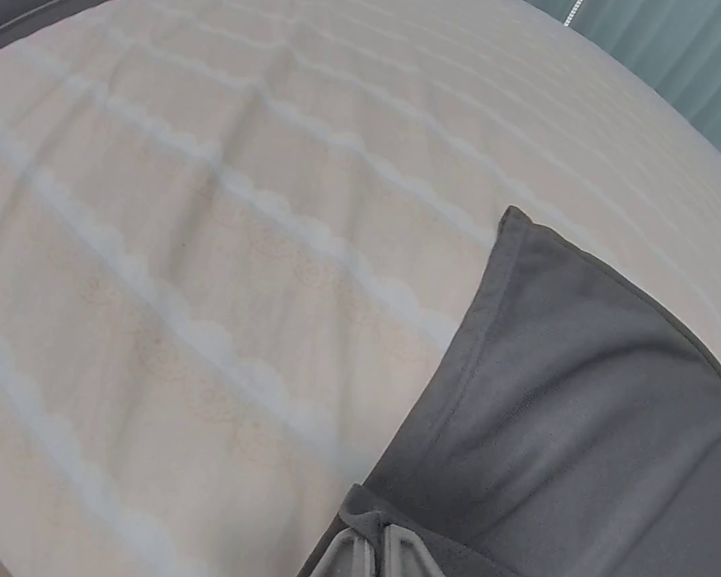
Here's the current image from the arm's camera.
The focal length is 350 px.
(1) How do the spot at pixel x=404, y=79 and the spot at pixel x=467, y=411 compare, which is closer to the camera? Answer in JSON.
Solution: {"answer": "spot at pixel x=467, y=411"}
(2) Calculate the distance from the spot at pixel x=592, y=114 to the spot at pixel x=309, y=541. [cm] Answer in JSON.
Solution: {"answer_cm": 55.9}
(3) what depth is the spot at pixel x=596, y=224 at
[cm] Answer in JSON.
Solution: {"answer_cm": 25.8}
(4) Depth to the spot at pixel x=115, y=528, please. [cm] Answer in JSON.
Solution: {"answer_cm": 9.7}
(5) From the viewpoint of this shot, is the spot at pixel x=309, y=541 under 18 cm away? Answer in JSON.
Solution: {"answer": true}
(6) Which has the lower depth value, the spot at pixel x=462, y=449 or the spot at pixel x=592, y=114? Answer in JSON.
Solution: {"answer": "spot at pixel x=462, y=449"}
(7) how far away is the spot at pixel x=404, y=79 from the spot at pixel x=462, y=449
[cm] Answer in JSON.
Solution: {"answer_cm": 31.6}
